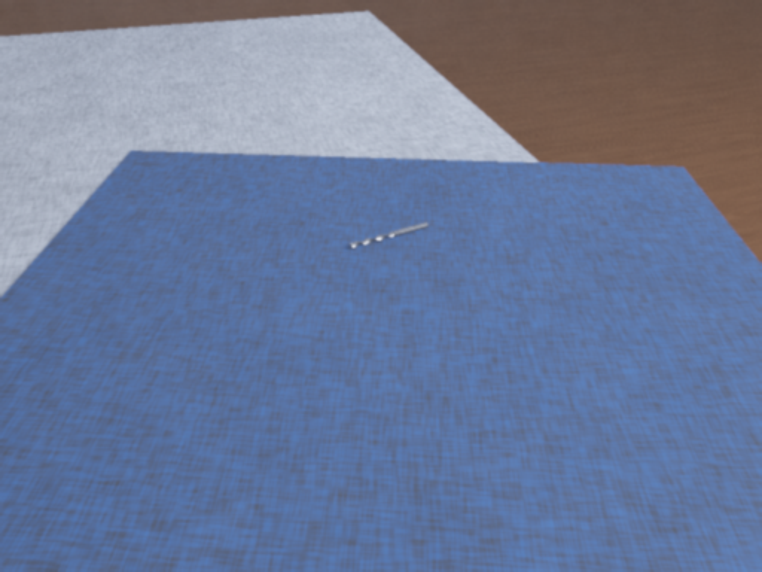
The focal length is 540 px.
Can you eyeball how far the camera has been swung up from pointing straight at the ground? 50°.
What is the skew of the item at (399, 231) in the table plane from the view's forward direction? 63°.
